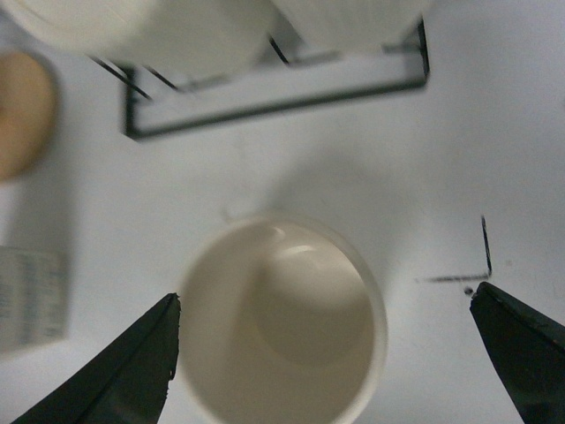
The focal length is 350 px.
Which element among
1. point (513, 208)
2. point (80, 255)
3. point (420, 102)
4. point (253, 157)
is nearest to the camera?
point (513, 208)

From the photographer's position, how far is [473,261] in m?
0.20

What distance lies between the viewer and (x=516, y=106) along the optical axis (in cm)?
21.0

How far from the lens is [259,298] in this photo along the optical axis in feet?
0.75

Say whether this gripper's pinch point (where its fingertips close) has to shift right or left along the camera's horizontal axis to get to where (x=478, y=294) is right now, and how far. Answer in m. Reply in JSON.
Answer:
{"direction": "right", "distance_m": 0.047}

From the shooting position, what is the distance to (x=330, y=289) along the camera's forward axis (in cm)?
21.9

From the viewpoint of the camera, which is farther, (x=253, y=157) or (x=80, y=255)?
(x=80, y=255)

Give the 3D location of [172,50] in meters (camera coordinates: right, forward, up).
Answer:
(-0.043, 0.136, 0.064)

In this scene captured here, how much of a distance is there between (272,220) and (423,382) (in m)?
0.14

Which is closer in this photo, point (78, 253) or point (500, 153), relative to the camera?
point (500, 153)

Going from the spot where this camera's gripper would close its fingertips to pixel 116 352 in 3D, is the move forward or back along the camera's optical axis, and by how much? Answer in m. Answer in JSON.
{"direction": "back", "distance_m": 0.026}

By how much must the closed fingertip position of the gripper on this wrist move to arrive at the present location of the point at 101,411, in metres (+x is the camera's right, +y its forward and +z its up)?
(-0.041, -0.037, -0.013)

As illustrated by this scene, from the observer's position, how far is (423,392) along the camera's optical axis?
0.20 metres

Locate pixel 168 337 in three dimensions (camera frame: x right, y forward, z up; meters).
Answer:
(-0.029, 0.089, -0.031)

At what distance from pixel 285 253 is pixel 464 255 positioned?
0.11 meters

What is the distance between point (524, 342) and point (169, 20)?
5.40 inches

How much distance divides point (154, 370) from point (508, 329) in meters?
0.09

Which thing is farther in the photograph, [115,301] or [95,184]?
[95,184]

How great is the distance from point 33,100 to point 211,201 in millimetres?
203

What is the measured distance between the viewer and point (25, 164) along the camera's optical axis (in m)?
0.31

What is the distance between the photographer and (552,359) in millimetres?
73

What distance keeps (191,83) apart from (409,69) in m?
0.16

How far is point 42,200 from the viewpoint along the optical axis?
30.4cm

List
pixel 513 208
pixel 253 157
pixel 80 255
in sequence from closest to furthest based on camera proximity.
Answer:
pixel 513 208, pixel 253 157, pixel 80 255

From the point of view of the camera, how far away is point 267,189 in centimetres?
24.6

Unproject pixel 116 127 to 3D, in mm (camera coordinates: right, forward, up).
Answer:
(-139, 293, 74)

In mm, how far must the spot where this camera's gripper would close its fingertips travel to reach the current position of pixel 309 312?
126
